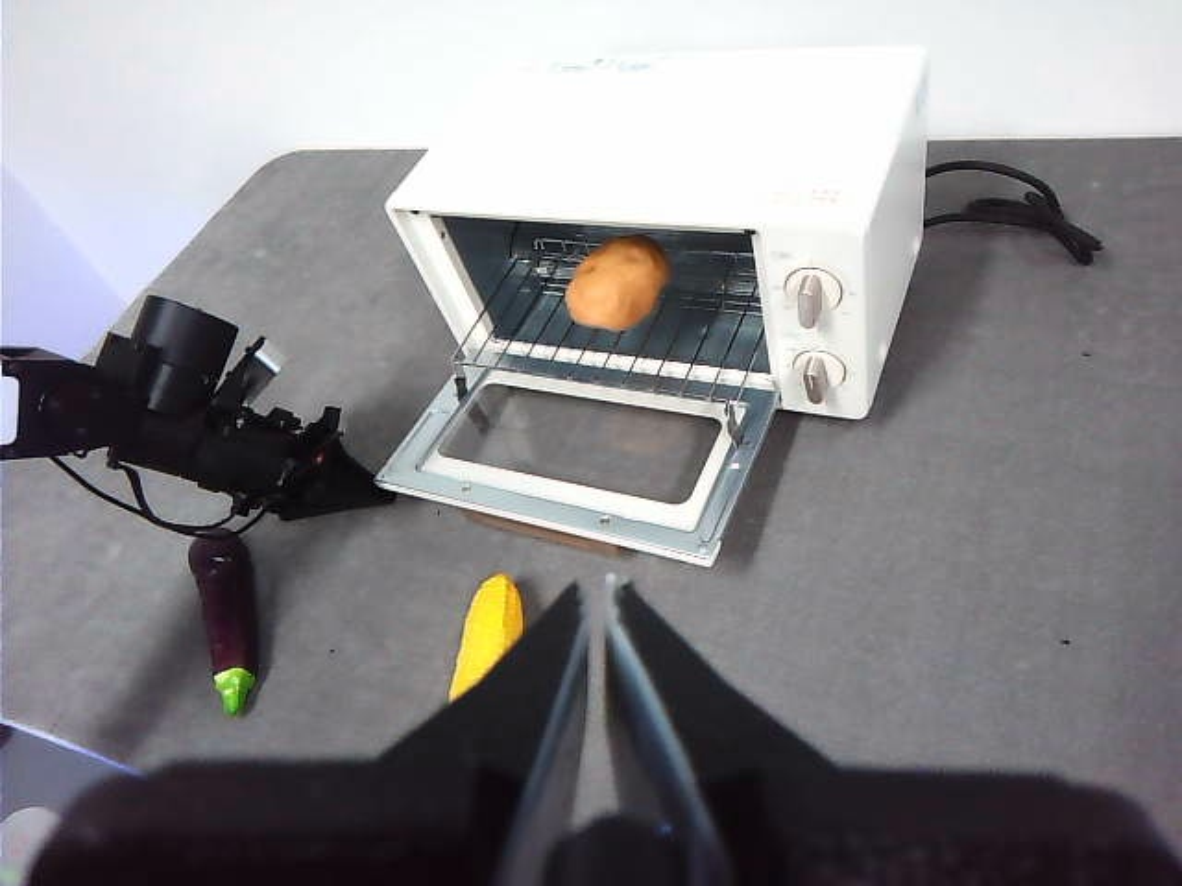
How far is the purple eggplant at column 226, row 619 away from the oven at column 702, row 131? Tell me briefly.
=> About 50.9cm, straight-line.
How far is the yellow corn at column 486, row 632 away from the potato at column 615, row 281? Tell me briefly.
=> About 26.8cm, straight-line.
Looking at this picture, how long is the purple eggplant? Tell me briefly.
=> Approximately 14.5cm.
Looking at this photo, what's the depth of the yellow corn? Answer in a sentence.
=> Its depth is about 57.3cm.
